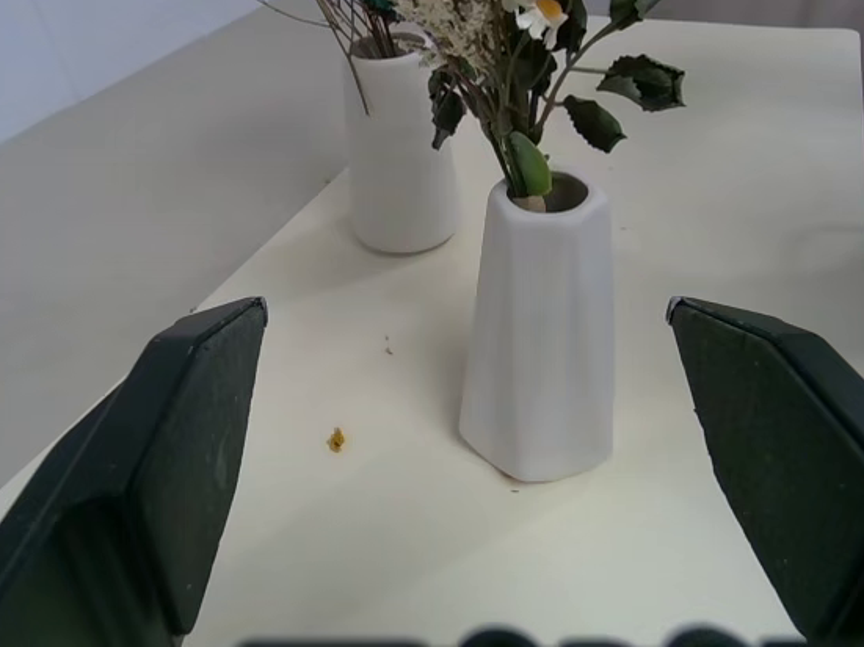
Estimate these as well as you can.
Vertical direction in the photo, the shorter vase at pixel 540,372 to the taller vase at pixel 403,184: up.
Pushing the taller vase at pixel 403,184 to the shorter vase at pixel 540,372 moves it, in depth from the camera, closer
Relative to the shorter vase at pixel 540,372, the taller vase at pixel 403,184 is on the left in the image.
